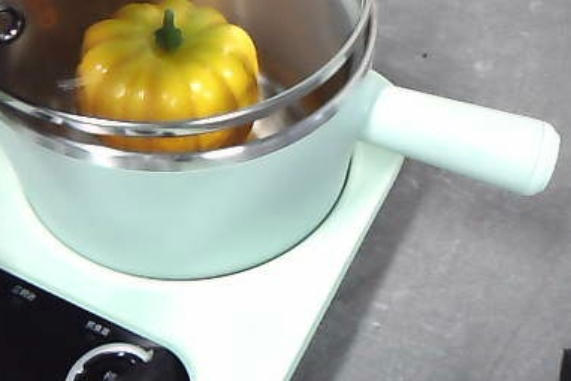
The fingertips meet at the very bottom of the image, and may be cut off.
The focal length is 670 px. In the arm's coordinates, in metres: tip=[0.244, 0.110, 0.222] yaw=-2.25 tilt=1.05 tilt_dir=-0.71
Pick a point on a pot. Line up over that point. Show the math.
Pot: pixel (208, 214)
Going straight down, the gripper lands: below the image
Error right in the image ~ -0.053 m
Error up in the image ~ 0.102 m
Image right, in the arm's axes = (cos(yaw), sin(yaw)) = (cos(-2.25), sin(-2.25)) = (-0.628, -0.778)
Image up, in the arm's axes = (-sin(yaw), cos(yaw)) = (0.778, -0.628)
Move = error right * image right + error up * image up = -0.053 * (-0.628, -0.778) + 0.102 * (0.778, -0.628) = (0.113, -0.023) m
Target = tip + move = (0.244, 0.110) + (0.113, -0.023) = (0.357, 0.087) m
Distance to move = sqrt(0.113**2 + (-0.023)**2) = 0.115 m
Already lined up (within 0.02 m)? 0.115 >= 0.02, so no
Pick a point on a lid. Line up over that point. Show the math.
Lid: pixel (21, 59)
Going straight down, the gripper lands: below the image
Error right in the image ~ -0.132 m
Error up in the image ~ 0.160 m
Image right, in the arm's axes = (cos(yaw), sin(yaw)) = (cos(-2.25), sin(-2.25)) = (-0.628, -0.778)
Image up, in the arm's axes = (-sin(yaw), cos(yaw)) = (0.778, -0.628)
Move = error right * image right + error up * image up = -0.132 * (-0.628, -0.778) + 0.160 * (0.778, -0.628) = (0.207, 0.002) m
Target = tip + move = (0.244, 0.110) + (0.207, 0.002) = (0.451, 0.112) m
Distance to move = sqrt(0.207**2 + 0.002**2) = 0.207 m
Already lined up (within 0.02 m)? 0.207 >= 0.02, so no
